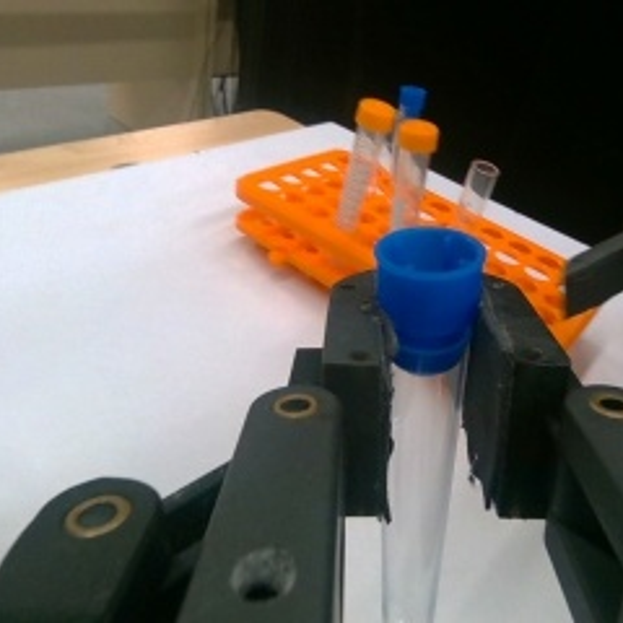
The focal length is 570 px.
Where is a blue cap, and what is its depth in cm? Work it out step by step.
Position in the image: (429, 258)
Endpoints: (429, 227), (429, 372)
Size in the image = 372 − 227 = 145 px
True size ≈ 2.6 cm
Depth = focal length × true size / size in the image = 570 × 2.6 / 145 = 10.2 cm
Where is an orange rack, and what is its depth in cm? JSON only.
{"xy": [289, 190], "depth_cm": 39.5}
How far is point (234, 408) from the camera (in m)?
0.291
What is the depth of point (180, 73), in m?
1.760
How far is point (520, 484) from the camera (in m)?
0.082
